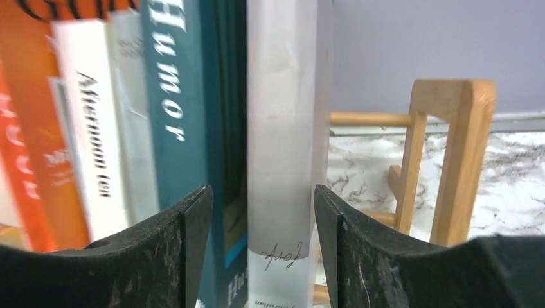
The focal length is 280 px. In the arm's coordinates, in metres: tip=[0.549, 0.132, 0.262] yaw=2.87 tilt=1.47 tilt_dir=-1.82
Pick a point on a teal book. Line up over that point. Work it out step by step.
Teal book: pixel (193, 29)
Spot straight below the gripper: (261, 190)
Offset right in the image: about -0.026 m
Offset up in the image: about 0.062 m
Image right, in the arm's axes = (cos(yaw), sin(yaw)) = (cos(2.87), sin(2.87)) = (-0.963, 0.268)
Image up, in the arm's axes = (-sin(yaw), cos(yaw)) = (-0.268, -0.963)
Move = offset right * image right + offset up * image up = -0.026 * (-0.963, 0.268) + 0.062 * (-0.268, -0.963) = (0.008, -0.067) m
New position = tip + move = (0.549, 0.132) + (0.008, -0.067) = (0.557, 0.065) m
Distance to move = sqrt(0.008^2 + (-0.067)^2) = 0.067 m
Lined up to begin with (within 0.02 m)? 0.067 >= 0.02, so no
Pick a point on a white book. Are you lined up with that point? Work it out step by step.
White book: pixel (80, 34)
Spot straight below the gripper: (261, 190)
Offset right in the image: about -0.107 m
Offset up in the image: about 0.091 m
Image right, in the arm's axes = (cos(yaw), sin(yaw)) = (cos(2.87), sin(2.87)) = (-0.963, 0.268)
Image up, in the arm's axes = (-sin(yaw), cos(yaw)) = (-0.268, -0.963)
Move = offset right * image right + offset up * image up = -0.107 * (-0.963, 0.268) + 0.091 * (-0.268, -0.963) = (0.079, -0.116) m
New position = tip + move = (0.549, 0.132) + (0.079, -0.116) = (0.628, 0.016) m
Distance to move = sqrt(0.079^2 + (-0.116)^2) = 0.140 m
Lined up (within 0.02 m)? 0.140 >= 0.02, so no
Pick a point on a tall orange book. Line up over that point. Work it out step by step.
Tall orange book: pixel (27, 43)
Spot straight below the gripper: (261, 190)
Offset right in the image: about -0.138 m
Offset up in the image: about 0.084 m
Image right, in the arm's axes = (cos(yaw), sin(yaw)) = (cos(2.87), sin(2.87)) = (-0.963, 0.268)
Image up, in the arm's axes = (-sin(yaw), cos(yaw)) = (-0.268, -0.963)
Move = offset right * image right + offset up * image up = -0.138 * (-0.963, 0.268) + 0.084 * (-0.268, -0.963) = (0.110, -0.118) m
New position = tip + move = (0.549, 0.132) + (0.110, -0.118) = (0.659, 0.014) m
Distance to move = sqrt(0.110^2 + (-0.118)^2) = 0.161 m
Lined up to begin with (within 0.02 m)? 0.161 >= 0.02, so no
